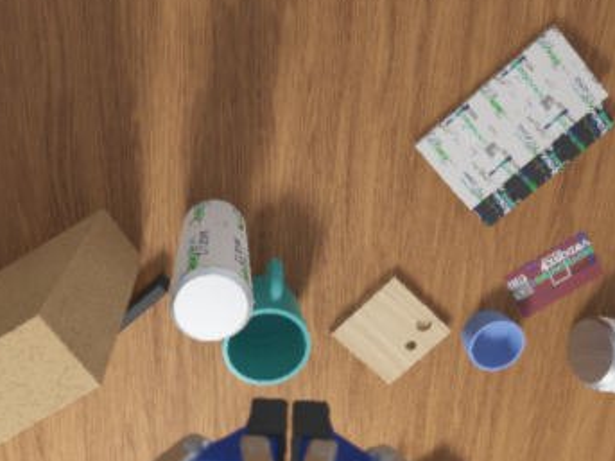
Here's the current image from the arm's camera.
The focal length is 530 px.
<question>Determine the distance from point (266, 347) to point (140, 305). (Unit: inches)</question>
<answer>5 in</answer>
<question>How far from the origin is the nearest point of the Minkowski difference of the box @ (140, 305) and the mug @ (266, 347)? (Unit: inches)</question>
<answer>2 in</answer>
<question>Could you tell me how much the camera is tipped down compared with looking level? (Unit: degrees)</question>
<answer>66 degrees</answer>
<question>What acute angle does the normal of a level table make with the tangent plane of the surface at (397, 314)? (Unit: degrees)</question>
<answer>90 degrees</answer>
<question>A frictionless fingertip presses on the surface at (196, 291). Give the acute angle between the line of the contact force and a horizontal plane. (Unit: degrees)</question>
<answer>89 degrees</answer>
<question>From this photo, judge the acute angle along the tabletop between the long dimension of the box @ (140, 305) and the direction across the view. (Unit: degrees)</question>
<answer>39 degrees</answer>
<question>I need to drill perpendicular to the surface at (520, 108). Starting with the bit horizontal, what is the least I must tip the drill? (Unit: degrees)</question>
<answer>81 degrees</answer>
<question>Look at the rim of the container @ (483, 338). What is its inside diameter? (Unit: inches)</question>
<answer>2 in</answer>
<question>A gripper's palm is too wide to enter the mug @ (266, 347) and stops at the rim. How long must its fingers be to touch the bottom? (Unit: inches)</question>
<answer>2 in</answer>
